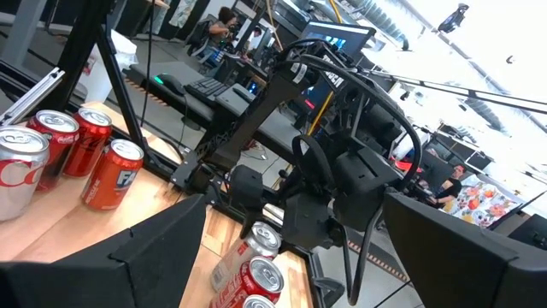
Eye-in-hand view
**Question:** Estimate how far from the lens the spot at pixel <461, 269> is.
(a) 0.03m
(b) 0.07m
(c) 0.02m
**Answer:** (b)

**Question:** Depth reading at the spot at pixel <427, 111>?
(a) 3.50m
(b) 7.14m
(c) 5.00m
(d) 10.21m
**Answer:** (c)

**Question:** Please identify which of the spot at pixel <155, 110> and the spot at pixel <446, 230> is nearest the camera.
(a) the spot at pixel <446, 230>
(b) the spot at pixel <155, 110>
**Answer:** (a)

**Question:** The spot at pixel <36, 13> and the spot at pixel <497, 182>: which is further from the camera?
(a) the spot at pixel <36, 13>
(b) the spot at pixel <497, 182>
**Answer:** (b)

**Question:** In this picture, how far from the camera is the spot at pixel <129, 285>?
(a) 0.10m
(b) 0.06m
(c) 0.18m
**Answer:** (b)

